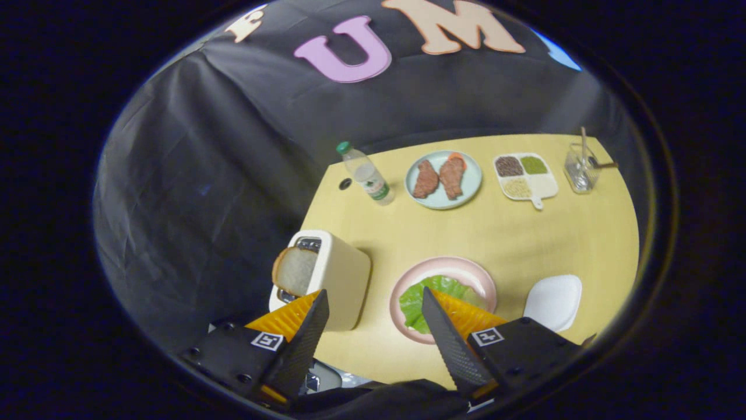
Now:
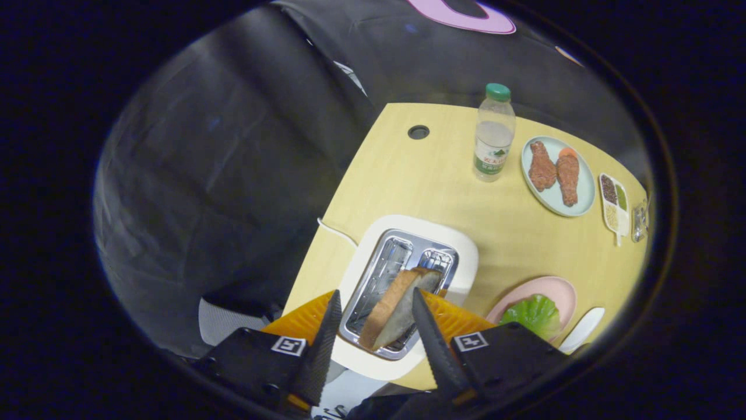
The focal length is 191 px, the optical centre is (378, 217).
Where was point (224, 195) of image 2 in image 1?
[225, 243]
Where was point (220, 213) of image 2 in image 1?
[223, 256]
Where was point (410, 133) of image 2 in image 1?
[341, 186]
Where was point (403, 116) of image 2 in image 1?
[338, 174]
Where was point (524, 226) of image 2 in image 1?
[414, 228]
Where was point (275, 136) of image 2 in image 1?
[255, 202]
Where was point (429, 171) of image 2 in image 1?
[348, 210]
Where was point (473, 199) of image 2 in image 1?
[375, 221]
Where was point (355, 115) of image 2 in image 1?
[309, 180]
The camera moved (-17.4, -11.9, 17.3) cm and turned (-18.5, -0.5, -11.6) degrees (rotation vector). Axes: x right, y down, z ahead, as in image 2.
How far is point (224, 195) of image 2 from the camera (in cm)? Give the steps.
Same point in image 1: (225, 243)
Lens distortion: too large to triangulate
Depth by eye ~ 39.1 cm
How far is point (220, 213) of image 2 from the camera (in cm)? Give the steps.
Same point in image 1: (223, 256)
Lens distortion: too large to triangulate
Depth by eye ~ 39.9 cm
